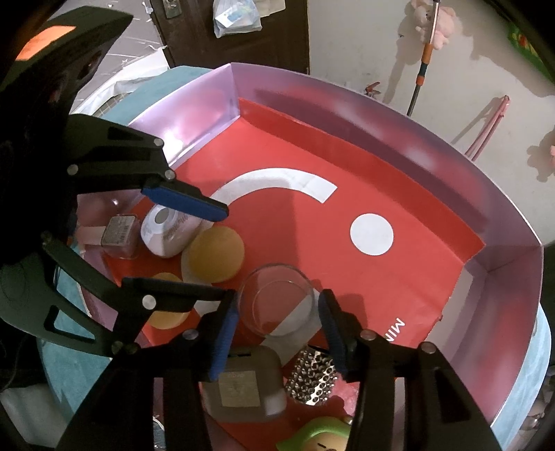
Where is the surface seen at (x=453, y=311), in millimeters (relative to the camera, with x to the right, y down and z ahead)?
(130, 52, 111)

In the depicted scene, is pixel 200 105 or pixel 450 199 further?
pixel 200 105

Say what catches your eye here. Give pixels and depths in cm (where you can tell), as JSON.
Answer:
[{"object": "labelled clear case", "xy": [120, 232]}, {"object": "ball", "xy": [215, 255], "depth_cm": 13.0}, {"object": "grey box", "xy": [243, 382], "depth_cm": 9.6}, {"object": "clear glass", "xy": [278, 298]}]

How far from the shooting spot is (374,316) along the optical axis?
11.8 centimetres

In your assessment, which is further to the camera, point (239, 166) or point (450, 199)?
point (239, 166)

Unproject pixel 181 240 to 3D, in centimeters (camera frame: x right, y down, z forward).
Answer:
(-6.7, 0.0, 13.6)

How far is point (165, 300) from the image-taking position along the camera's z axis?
93 mm

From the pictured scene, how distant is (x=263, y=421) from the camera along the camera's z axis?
0.087 m

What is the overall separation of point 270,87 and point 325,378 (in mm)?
220

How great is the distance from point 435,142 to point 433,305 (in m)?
0.106

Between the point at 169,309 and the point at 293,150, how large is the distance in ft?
0.514

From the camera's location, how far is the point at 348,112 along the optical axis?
0.418ft

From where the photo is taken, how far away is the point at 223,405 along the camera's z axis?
0.091 metres

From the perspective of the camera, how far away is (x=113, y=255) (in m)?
0.140

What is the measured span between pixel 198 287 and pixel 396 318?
12.1 cm

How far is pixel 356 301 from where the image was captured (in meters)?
0.124

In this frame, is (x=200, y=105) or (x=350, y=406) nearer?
(x=350, y=406)

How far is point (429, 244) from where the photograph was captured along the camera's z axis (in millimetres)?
127
